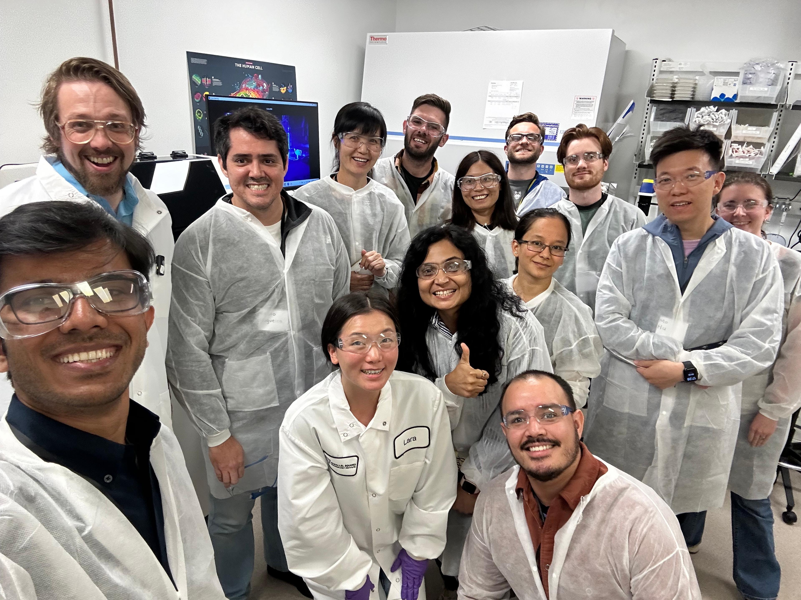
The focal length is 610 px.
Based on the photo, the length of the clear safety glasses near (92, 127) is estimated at 0.17 m.
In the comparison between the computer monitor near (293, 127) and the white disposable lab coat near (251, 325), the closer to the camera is the white disposable lab coat.
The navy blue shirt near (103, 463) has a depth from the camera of 0.92 m.
